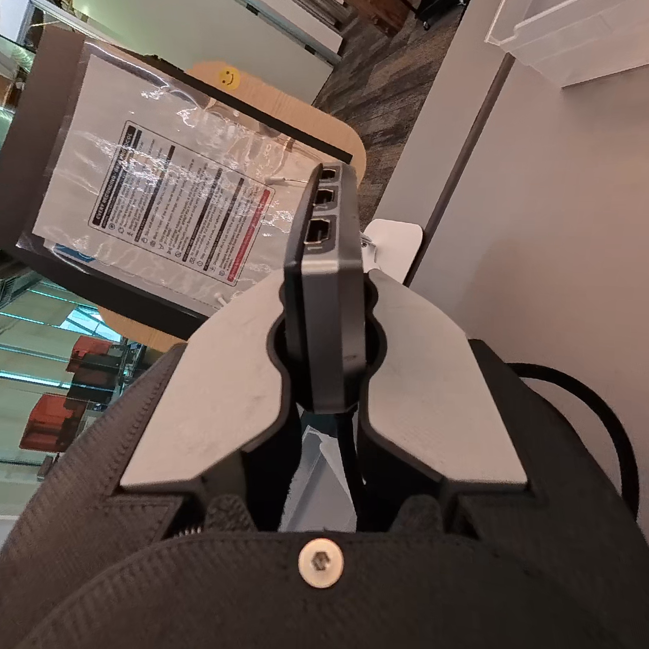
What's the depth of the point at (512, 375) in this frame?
approximately 8.3 cm
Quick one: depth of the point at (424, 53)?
approximately 218.1 cm
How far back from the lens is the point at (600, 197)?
approximately 30.9 cm
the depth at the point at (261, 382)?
approximately 8.3 cm
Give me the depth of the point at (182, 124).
approximately 41.6 cm
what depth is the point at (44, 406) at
approximately 360.7 cm
